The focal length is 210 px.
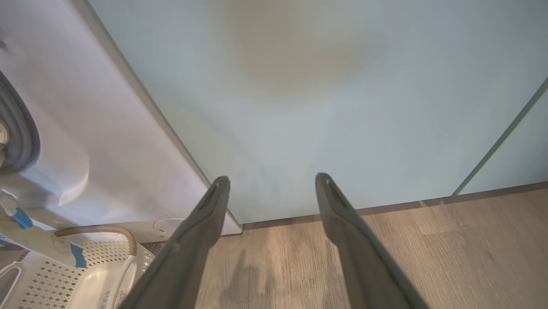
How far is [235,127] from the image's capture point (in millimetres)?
226

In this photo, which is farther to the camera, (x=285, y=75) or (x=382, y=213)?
(x=382, y=213)

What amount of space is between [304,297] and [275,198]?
0.207 metres

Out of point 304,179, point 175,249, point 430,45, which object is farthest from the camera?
point 304,179

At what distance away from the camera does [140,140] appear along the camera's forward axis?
234 millimetres

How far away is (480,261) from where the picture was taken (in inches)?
14.96

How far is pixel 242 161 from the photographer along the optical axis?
271mm

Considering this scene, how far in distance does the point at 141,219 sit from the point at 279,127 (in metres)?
0.333

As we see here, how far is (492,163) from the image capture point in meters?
0.316

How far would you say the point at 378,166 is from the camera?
0.301 m

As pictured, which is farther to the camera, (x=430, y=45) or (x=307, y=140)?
(x=307, y=140)

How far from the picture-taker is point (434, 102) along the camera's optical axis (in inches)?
8.55

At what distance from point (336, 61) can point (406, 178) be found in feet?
0.824

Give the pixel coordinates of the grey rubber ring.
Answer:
(17, 128)

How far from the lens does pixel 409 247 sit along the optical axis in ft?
1.372

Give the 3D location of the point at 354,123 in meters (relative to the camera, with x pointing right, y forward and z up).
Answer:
(0.089, 0.233, 0.034)

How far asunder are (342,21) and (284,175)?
7.93 inches

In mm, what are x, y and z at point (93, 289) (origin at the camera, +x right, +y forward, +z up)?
(-413, 451, -307)

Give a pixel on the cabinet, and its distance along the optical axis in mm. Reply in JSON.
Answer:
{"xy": [321, 86], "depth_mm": 193}

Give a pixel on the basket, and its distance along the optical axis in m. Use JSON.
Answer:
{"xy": [51, 274], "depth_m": 0.428}
